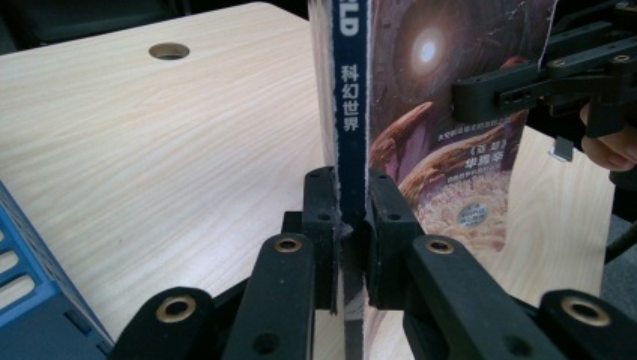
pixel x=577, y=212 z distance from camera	0.326 m
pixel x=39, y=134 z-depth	0.289 m
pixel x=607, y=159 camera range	0.208 m
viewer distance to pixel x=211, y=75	0.397 m
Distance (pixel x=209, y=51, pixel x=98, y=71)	0.135 m
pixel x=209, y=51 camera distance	0.439 m
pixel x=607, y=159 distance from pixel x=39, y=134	0.444 m
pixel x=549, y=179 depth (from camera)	0.356 m
